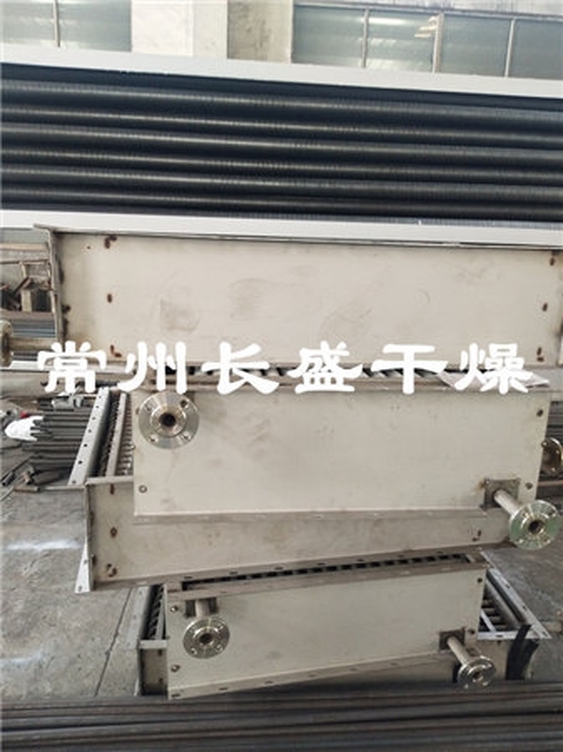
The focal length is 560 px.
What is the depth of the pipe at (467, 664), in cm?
176.3
